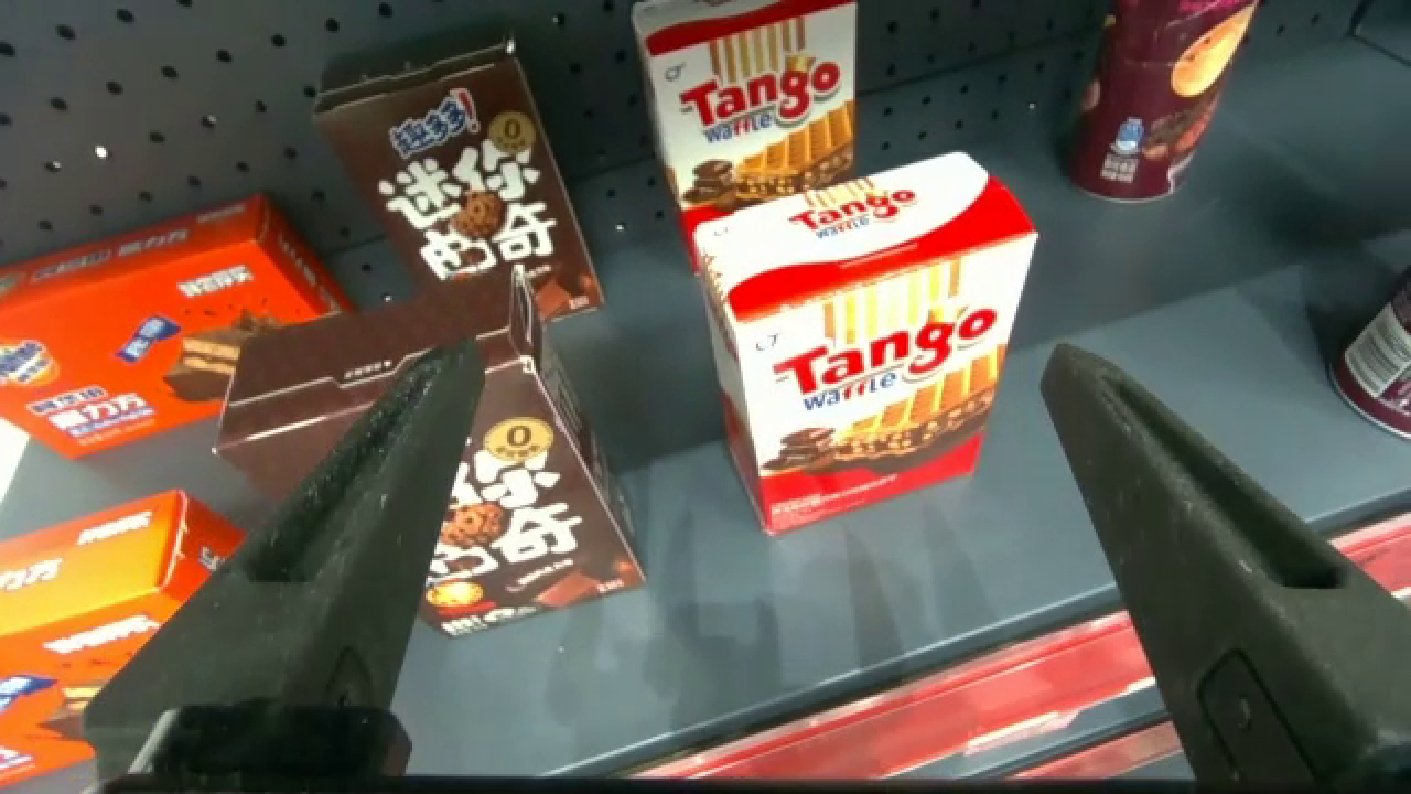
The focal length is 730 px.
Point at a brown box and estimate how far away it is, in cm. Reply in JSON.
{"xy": [424, 111], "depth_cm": 31.5}
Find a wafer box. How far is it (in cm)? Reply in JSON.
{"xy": [865, 274], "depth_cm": 21.4}
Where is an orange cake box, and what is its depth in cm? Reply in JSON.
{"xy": [135, 309], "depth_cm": 35.7}
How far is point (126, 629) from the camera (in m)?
0.242
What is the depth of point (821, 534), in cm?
31.9
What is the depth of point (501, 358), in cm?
19.2
